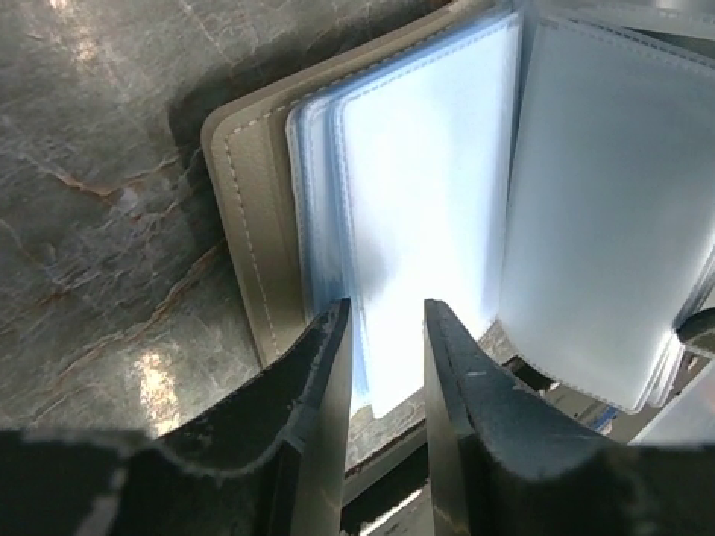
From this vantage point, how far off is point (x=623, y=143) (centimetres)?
Approximately 13.8 cm.
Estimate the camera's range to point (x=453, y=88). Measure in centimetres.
It's about 13.5 cm away.
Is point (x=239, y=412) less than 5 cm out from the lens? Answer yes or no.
no
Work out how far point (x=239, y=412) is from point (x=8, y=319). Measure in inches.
About 1.8 in, straight-line.
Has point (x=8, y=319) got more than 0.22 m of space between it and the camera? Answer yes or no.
no
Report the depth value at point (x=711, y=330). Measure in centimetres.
Estimated at 14.2 cm.
